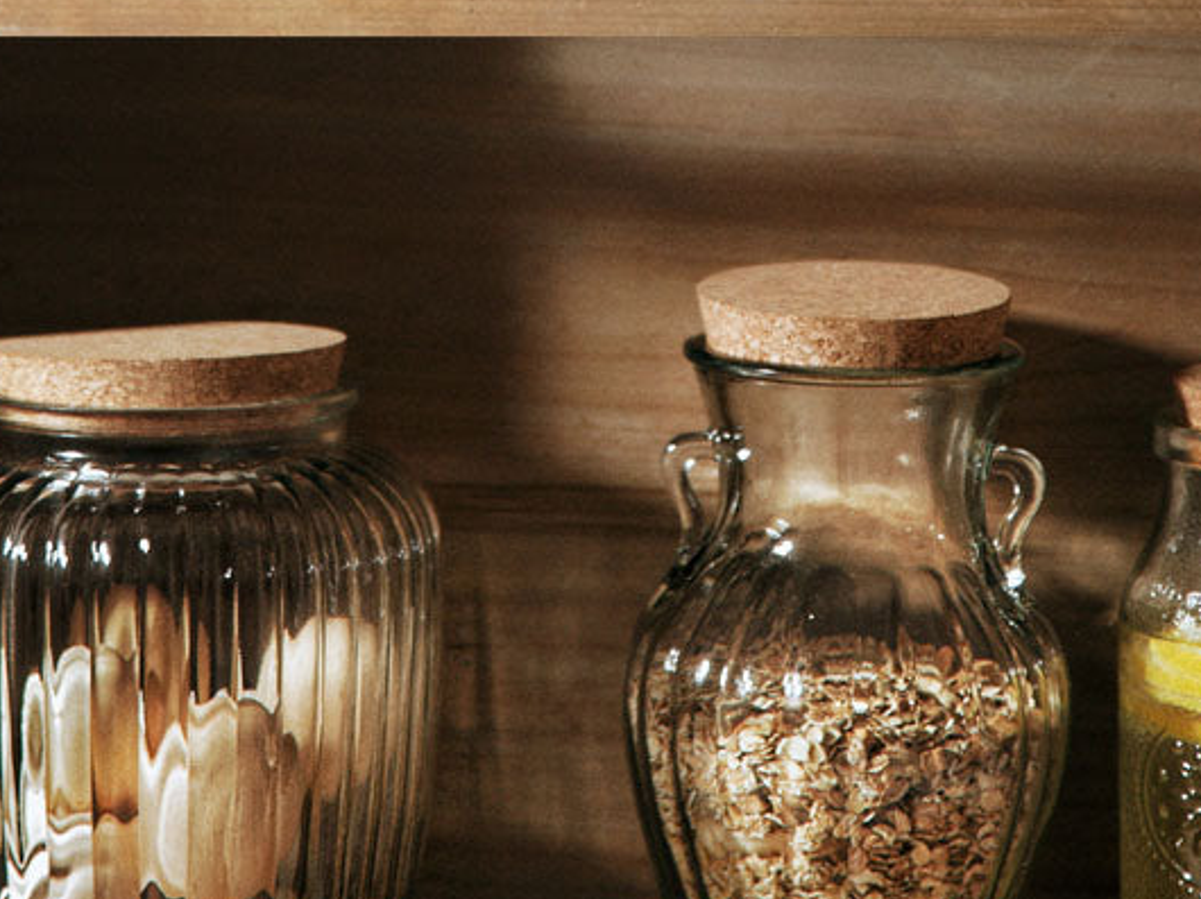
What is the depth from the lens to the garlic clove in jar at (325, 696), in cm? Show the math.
Edges: (322, 617), (322, 797)
Real size across the view ≈ 4.3 cm
Size in pixels = 797 − 617 = 180 px
Focal length ≈ 5370 px
Depth = focal length × real size / size in pixels = 5370 × 4.3 / 180 = 128.3 cm
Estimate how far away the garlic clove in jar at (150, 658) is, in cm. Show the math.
Edges: (152, 587), (152, 749)
Real size across the view ≈ 3.8 cm
Size in pixels = 749 − 587 = 162 px
Depth = focal length × real size / size in pixels = 5370 × 3.8 / 162 = 126.0 cm
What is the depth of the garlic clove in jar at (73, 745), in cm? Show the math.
Edges: (80, 645), (80, 818)
Real size across the view ≈ 4.1 cm
Size in pixels = 818 − 645 = 173 px
Depth = focal length × real size / size in pixels = 5370 × 4.1 / 173 = 127.3 cm
